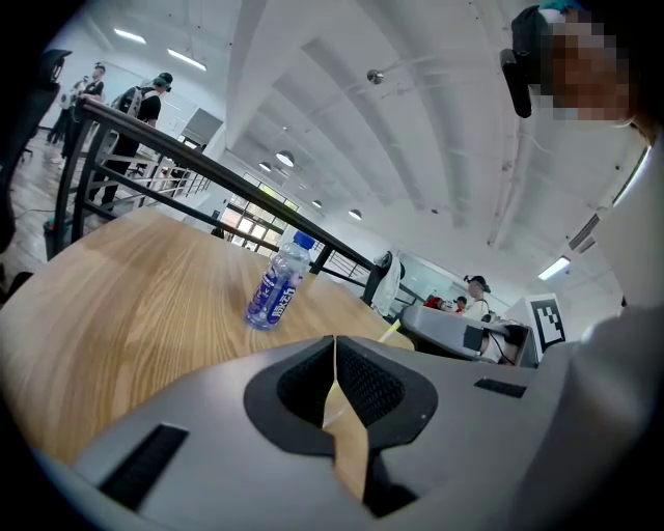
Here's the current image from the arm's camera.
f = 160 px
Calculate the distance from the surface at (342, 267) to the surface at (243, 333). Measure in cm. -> 635.8
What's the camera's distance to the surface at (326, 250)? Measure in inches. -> 43.8
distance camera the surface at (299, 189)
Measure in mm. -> 7072
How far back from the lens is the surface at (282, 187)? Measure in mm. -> 6651
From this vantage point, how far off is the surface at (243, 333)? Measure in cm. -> 25.8
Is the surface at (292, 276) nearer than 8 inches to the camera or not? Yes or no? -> no
